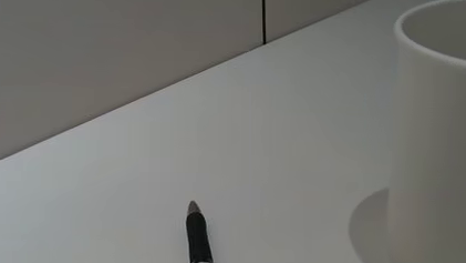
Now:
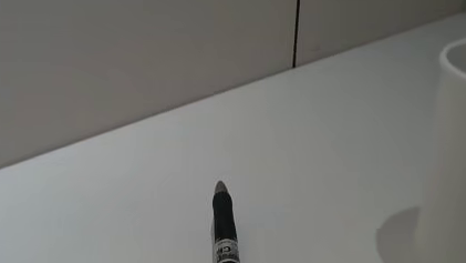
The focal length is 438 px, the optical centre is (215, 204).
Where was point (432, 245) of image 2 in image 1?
[403, 233]
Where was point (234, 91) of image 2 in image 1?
[201, 74]
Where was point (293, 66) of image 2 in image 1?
[264, 41]
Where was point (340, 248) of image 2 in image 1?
[310, 238]
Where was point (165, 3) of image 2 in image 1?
out of view
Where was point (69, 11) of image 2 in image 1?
[7, 4]
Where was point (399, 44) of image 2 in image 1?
[374, 10]
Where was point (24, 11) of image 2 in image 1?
out of view
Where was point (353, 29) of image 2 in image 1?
out of view
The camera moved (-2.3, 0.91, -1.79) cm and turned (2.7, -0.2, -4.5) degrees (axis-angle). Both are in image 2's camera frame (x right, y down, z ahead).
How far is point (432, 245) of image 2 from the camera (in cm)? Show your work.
In image 1: (403, 233)
Lens distortion: small
Without the rotation = (403, 233) rotated by (-2.7, 0.2, 4.5) degrees = (402, 269)
Disparity in x = 402 - 432 = -30 px
Pixels from centre = 402 - 215 = 187 px
Depth = (focal length * move right - pixels from centre * move ahead) / disparity = (438 * (-2.3) - 187 * (-1.79)) / (-30) = (-1007.4 - (-334.73)) / (-30) = -672.67 / (-30) = 22.4 cm
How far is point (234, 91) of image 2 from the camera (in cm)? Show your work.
In image 1: (201, 74)
Lens distortion: small
Without the rotation = (201, 74) rotated by (-2.7, 0.2, 4.5) degrees = (212, 96)
Disparity in x = 212 - 234 = -22 px
Pixels from centre = 212 - 215 = -3 px
Depth = (focal length * move right - pixels from centre * move ahead) / disparity = (438 * (-2.3) - (-3) * (-1.79)) / (-22) = (-1007.4 - 5.37) / (-22) = -1012.77 / (-22) = 46.0 cm
